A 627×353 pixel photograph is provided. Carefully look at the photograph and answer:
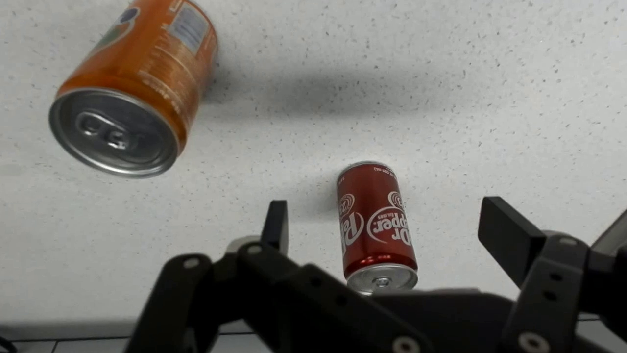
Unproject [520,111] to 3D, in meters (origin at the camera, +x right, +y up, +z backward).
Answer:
(0.164, 0.049, -0.288)

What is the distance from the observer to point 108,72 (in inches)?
5.86

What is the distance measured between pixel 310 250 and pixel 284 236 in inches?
12.01

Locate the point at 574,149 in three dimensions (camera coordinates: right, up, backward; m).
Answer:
(0.231, 0.020, -0.321)

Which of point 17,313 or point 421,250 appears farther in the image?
point 17,313

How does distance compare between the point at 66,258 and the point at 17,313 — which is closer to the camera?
the point at 66,258

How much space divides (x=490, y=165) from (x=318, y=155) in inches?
6.33

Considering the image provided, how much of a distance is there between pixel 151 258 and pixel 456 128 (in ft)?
1.230

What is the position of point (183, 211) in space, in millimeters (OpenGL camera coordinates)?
(-138, -41, -371)

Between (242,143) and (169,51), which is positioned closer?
(169,51)

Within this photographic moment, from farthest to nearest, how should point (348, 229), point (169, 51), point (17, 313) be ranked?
point (17, 313) → point (348, 229) → point (169, 51)

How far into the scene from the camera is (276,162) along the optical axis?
0.322 meters

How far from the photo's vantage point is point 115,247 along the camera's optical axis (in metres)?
0.416

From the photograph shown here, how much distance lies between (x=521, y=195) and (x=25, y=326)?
29.22 inches

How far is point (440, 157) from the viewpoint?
1.062 feet

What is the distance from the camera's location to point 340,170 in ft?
1.090

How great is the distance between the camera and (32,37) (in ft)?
0.765

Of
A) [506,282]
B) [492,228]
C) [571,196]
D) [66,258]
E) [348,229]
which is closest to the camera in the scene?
[492,228]

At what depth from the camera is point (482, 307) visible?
8.9cm

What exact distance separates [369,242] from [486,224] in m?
0.120

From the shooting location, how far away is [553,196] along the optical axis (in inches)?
14.50

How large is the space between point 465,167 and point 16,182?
418mm

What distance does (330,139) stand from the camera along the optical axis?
0.304 m
